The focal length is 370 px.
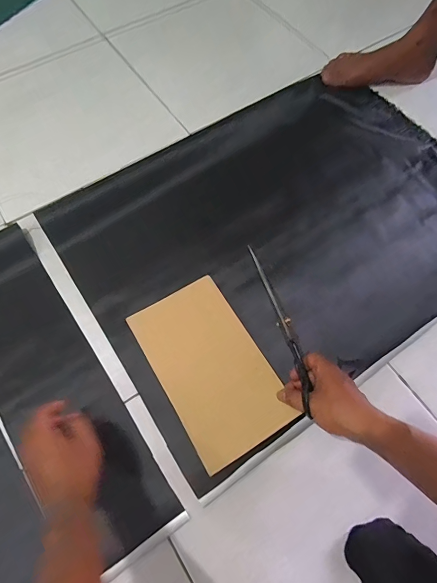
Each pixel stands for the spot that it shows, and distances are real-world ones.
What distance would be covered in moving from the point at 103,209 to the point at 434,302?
0.609m

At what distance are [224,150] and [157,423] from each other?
1.718ft

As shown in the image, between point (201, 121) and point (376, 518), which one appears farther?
point (201, 121)

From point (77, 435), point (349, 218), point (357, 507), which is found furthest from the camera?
point (349, 218)

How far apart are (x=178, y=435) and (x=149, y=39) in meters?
0.876

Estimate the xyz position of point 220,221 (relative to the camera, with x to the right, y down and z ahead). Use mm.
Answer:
(3, -127, 662)

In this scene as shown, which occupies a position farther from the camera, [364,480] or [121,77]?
[121,77]

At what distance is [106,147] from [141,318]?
0.387 m

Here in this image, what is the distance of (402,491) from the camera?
18.77 inches

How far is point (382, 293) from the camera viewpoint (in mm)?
641

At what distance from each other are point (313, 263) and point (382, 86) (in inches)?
19.44

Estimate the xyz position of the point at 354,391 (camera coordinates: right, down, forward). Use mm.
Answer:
(164, 120, 452)

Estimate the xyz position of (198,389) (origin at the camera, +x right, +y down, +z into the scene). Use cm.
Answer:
(-3.1, 14.7, 55.3)

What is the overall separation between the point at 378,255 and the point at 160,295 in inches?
15.67

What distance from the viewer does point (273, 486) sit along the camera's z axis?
50.1cm

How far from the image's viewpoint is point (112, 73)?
83.6 centimetres

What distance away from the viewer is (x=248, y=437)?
1.693 feet

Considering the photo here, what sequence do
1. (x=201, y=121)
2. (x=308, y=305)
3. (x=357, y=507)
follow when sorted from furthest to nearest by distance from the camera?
1. (x=201, y=121)
2. (x=308, y=305)
3. (x=357, y=507)

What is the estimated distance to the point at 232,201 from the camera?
2.191ft

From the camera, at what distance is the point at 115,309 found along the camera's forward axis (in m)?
0.620

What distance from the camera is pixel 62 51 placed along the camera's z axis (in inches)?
33.52

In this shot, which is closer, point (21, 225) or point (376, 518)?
point (376, 518)

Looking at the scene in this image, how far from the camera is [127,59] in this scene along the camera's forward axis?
84.0 centimetres
